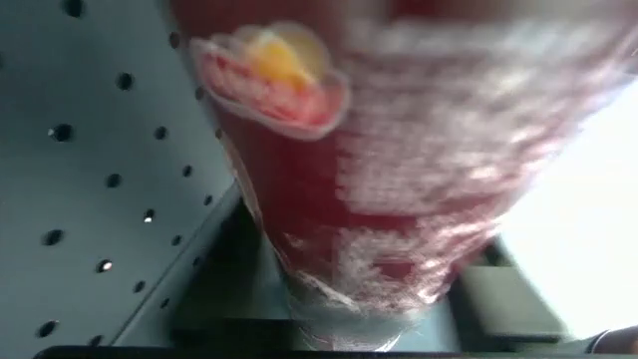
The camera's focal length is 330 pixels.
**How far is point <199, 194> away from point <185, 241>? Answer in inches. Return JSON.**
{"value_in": 0.9}

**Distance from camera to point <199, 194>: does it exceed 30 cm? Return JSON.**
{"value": false}

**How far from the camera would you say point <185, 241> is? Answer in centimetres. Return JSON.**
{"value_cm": 15.5}

